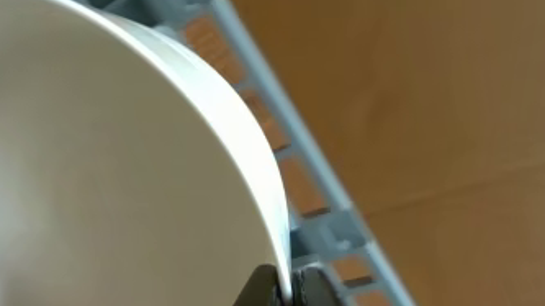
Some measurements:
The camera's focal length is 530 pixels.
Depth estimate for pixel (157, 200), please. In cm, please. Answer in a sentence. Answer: I'd estimate 14.8 cm.
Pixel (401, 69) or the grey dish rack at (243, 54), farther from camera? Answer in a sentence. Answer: Pixel (401, 69) sits farther back.
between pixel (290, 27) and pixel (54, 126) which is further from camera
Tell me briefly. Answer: Pixel (290, 27).
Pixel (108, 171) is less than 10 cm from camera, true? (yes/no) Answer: No.
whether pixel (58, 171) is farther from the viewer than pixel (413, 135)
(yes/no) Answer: No.
